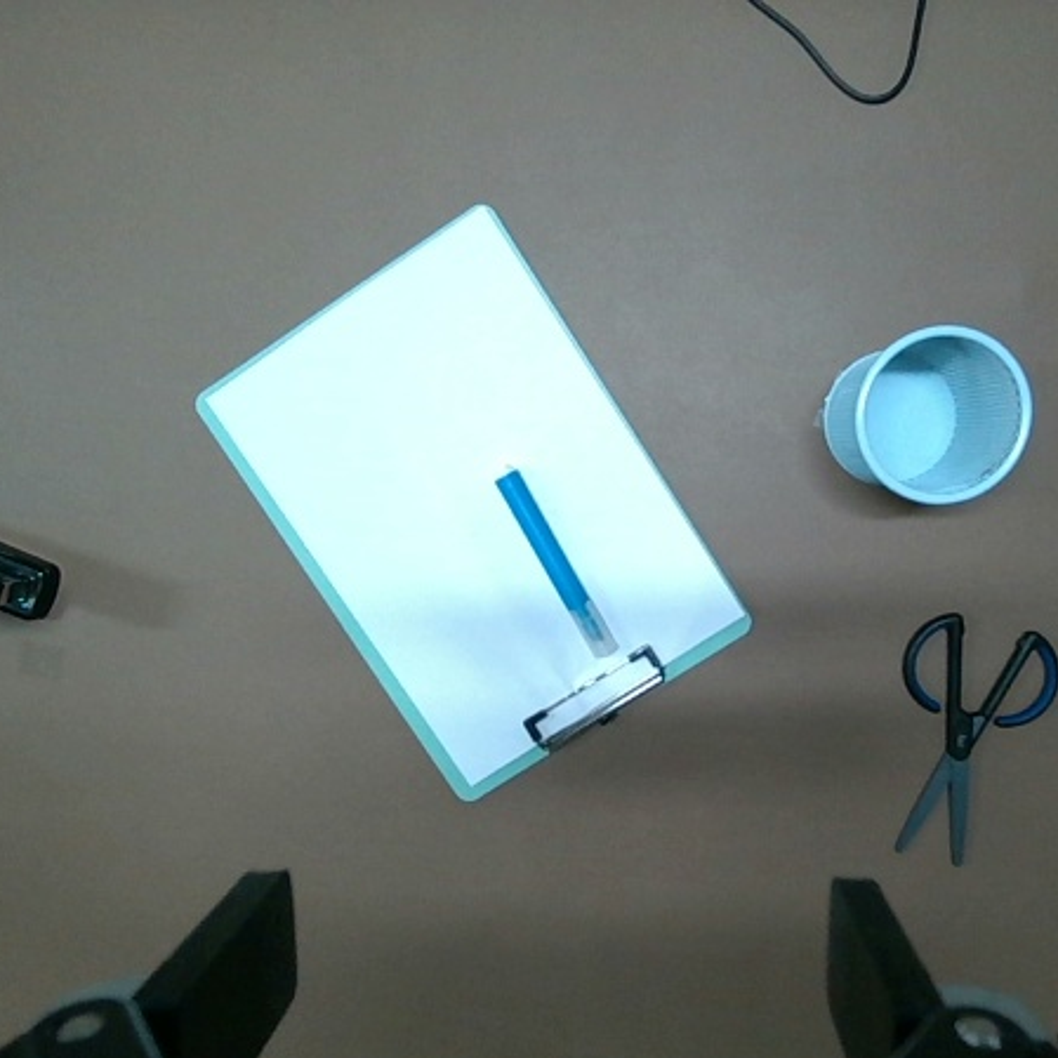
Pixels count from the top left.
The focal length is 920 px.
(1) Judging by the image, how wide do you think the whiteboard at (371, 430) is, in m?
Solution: 0.221m
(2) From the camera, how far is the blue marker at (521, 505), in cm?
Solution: 55.6cm
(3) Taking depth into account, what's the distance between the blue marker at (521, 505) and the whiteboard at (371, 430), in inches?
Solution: 4.2in
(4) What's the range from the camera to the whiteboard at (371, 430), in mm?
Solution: 568mm
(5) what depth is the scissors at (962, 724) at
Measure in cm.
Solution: 57.6cm
